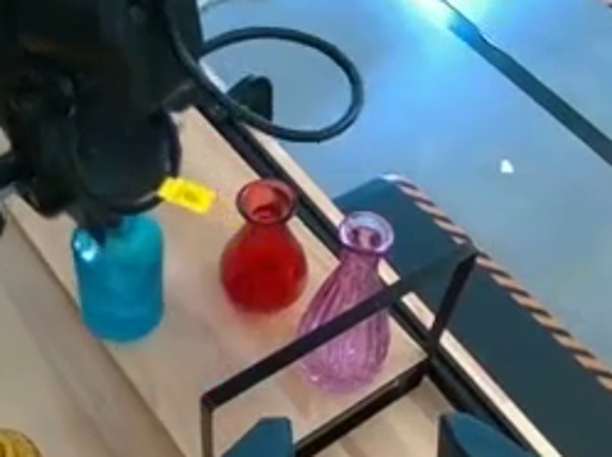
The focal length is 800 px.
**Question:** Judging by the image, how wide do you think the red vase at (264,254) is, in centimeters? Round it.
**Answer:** Best guess: 5 cm.

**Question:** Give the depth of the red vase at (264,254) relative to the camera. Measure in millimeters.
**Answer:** That's 581 mm.

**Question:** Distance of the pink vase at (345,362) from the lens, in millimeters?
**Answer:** 570 mm or so.

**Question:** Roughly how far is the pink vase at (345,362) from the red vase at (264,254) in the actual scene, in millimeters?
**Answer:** About 98 mm.

